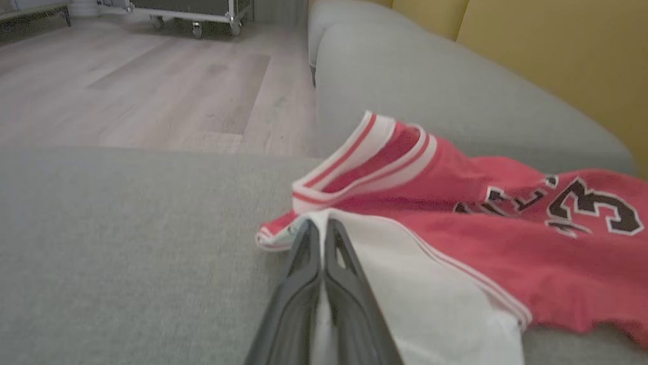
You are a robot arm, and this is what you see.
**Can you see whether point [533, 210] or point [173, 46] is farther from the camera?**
point [173, 46]

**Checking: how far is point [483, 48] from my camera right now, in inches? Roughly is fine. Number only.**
47

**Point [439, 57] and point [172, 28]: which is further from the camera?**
point [172, 28]

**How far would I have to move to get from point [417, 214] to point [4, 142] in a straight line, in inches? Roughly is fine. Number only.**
49

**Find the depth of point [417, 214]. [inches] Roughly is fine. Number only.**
8

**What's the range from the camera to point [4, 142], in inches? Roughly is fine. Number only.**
35

